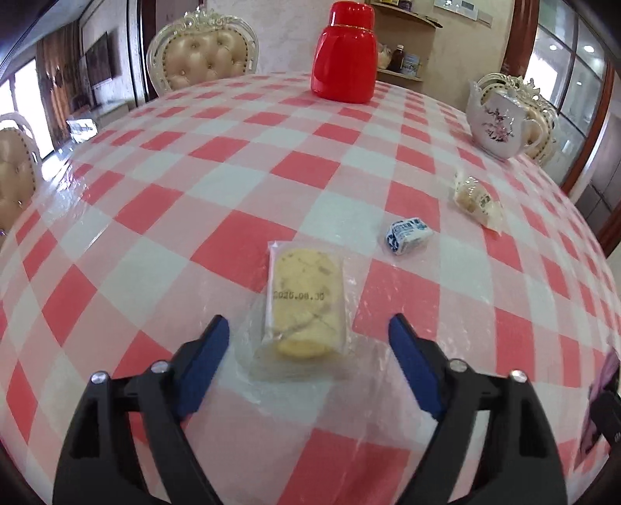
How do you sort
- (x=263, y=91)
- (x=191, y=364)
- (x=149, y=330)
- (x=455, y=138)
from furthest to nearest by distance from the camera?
(x=263, y=91)
(x=455, y=138)
(x=149, y=330)
(x=191, y=364)

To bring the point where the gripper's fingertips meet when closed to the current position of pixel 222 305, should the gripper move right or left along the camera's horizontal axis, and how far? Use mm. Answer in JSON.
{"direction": "left", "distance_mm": 51}

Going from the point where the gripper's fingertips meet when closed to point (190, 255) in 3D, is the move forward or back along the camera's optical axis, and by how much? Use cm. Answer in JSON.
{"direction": "forward", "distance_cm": 2.0}

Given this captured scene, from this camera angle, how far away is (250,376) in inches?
4.26

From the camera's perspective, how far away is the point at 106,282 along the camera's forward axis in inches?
5.02

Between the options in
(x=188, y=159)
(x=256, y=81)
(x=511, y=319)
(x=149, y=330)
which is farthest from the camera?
(x=256, y=81)

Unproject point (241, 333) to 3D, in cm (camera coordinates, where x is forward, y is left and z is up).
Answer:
(12.2, 3.7, -4.3)

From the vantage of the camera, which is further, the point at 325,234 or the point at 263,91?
the point at 263,91

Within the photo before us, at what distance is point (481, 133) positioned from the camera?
0.351 meters

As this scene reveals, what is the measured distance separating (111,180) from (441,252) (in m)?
0.357

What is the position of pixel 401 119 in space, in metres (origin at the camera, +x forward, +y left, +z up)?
(0.390, -0.180, 0.268)

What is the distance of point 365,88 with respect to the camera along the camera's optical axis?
39.5 centimetres

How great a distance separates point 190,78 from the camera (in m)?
0.724

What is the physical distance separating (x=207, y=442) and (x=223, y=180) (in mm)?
207

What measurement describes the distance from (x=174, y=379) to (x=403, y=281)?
0.144m

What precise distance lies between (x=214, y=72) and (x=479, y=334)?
1.222 metres

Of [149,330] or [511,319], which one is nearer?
[149,330]

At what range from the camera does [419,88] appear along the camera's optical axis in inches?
38.00

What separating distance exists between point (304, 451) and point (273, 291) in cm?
8.5

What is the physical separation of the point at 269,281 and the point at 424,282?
0.106 metres

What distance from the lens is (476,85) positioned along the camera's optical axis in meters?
0.328

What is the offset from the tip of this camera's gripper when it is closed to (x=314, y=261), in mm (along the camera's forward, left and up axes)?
(3, -3, 32)

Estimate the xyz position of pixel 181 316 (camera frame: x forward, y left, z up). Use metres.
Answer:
(0.123, 0.075, -0.035)

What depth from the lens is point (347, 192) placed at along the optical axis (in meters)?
0.209

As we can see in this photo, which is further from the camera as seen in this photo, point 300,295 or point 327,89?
point 327,89

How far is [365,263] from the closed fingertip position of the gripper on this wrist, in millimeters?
57

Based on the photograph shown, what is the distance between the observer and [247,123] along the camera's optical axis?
300 mm
